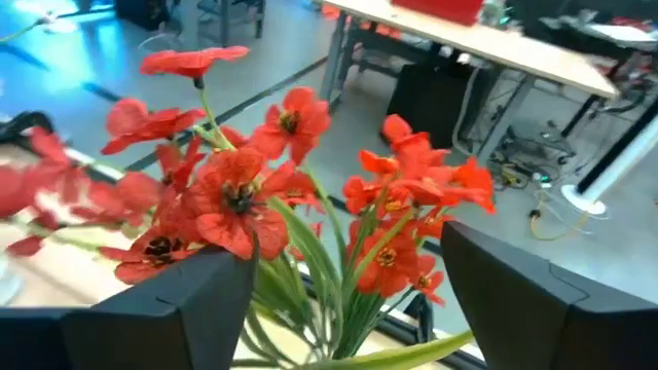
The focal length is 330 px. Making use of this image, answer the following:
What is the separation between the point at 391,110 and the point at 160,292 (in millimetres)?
2423

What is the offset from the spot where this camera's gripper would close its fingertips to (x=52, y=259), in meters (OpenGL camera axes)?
(-0.353, -0.079, -0.303)

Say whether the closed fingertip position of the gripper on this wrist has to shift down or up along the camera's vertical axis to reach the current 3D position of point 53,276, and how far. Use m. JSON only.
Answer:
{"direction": "down", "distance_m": 0.096}

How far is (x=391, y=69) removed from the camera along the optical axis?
2.76 metres

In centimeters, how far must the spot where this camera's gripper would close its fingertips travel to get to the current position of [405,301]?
39.6

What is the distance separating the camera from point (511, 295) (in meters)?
0.07

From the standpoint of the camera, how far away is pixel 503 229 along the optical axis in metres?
1.97

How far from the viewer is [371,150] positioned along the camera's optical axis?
2.33 metres

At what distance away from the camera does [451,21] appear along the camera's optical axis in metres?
1.99

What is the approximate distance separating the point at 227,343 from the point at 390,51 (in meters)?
2.70

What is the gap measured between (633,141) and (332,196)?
74.47 inches

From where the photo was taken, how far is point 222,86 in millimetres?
2549

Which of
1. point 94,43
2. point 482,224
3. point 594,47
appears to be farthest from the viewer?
point 94,43

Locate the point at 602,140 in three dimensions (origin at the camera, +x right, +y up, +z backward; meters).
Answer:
(2.555, 0.383, -3.059)

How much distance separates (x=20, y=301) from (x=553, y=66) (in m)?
2.16

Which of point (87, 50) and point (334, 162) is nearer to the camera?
point (334, 162)

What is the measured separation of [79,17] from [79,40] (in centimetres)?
48.5

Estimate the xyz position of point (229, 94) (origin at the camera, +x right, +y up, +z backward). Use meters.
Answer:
(-0.727, 0.652, -2.479)

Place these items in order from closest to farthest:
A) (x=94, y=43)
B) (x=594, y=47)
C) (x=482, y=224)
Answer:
(x=482, y=224) < (x=594, y=47) < (x=94, y=43)

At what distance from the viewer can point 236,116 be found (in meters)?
2.27

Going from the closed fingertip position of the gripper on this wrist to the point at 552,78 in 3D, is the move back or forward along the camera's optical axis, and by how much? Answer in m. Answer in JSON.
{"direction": "forward", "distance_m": 1.497}

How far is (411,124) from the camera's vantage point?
87.79 inches

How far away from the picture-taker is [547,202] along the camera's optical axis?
2.27 m

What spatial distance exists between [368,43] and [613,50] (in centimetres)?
166.6

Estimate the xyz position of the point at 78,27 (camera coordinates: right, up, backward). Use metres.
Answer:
(-2.110, 1.309, -2.796)

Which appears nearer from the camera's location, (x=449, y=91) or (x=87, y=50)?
(x=449, y=91)
